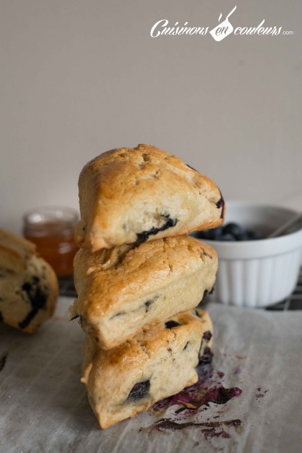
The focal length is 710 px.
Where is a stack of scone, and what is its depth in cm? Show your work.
Position in the image: (143, 278)
Endpoints: (131, 416), (149, 147)
Size in the image = √((149 − 131)² + (416 − 147)²) = 270 px
Actual size ≈ 13.3 cm
Distance = focal length × actual size / size in the image = 710 × 13.3 / 270 = 35.0 cm
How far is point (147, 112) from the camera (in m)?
0.55
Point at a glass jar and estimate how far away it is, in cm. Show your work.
Position in the image: (53, 236)
Endpoints: (41, 208), (68, 275)
Size in the image = √((68 − 41)² + (275 − 208)²) = 72 px
Actual size ≈ 5.7 cm
Distance = focal length × actual size / size in the image = 710 × 5.7 / 72 = 56.2 cm
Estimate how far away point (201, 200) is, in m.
0.36
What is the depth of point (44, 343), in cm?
44.2
